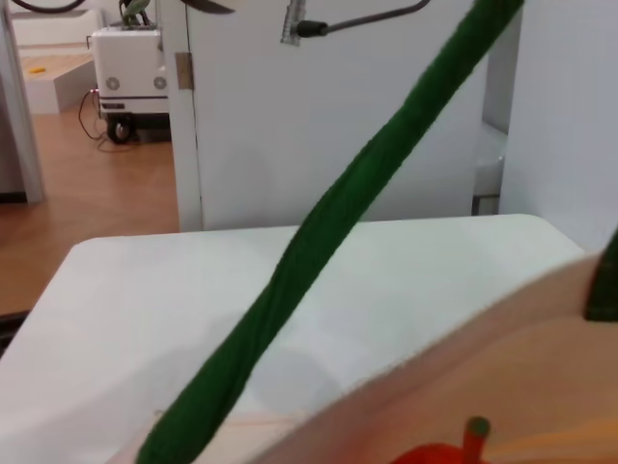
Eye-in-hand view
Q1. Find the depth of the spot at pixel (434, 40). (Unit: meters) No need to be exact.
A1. 0.73

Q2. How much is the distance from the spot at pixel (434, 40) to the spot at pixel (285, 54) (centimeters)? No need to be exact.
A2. 19

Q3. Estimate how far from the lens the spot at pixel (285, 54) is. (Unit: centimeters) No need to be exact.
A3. 71

